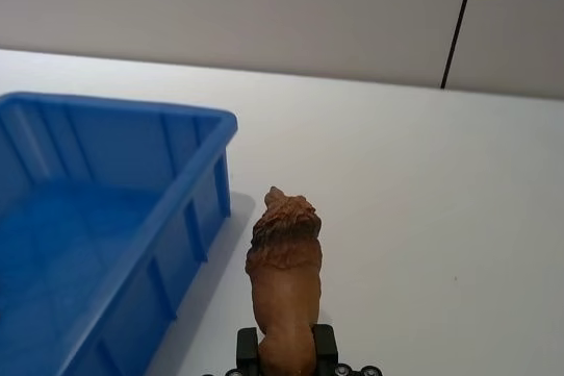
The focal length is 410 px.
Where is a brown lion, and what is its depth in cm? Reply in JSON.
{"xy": [287, 265], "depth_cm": 17.1}
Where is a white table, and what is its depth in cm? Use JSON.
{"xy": [484, 192], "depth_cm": 31.2}
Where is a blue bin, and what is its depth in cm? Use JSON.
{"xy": [129, 114], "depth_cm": 27.4}
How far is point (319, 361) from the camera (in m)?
0.15
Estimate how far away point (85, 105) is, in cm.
27.7
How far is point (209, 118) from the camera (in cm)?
25.9
